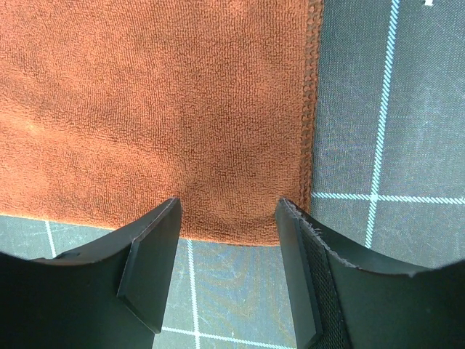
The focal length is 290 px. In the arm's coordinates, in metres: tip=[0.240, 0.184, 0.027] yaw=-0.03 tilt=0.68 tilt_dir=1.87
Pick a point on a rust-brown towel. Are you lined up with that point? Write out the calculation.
Rust-brown towel: at (160, 109)
Going straight down, the gripper lands at: (233, 202)
Gap right in the image ≈ -0.042 m
Gap up in the image ≈ 0.050 m
Image right, in the arm's axes = (cos(yaw), sin(yaw)) = (cos(-0.03), sin(-0.03)) = (1.000, -0.030)
Image up, in the arm's axes = (-sin(yaw), cos(yaw)) = (0.030, 1.000)
Move = gap right × image right + gap up × image up = -0.042 × (1.000, -0.030) + 0.050 × (0.030, 1.000) = (-0.041, 0.051) m
Goal = tip + move = (0.240, 0.184) + (-0.041, 0.051) = (0.199, 0.235) m
Distance to move = √((-0.041)² + 0.051²) = 0.065 m
Lined up (within 0.02 m)? 0.065 ≥ 0.02, so no
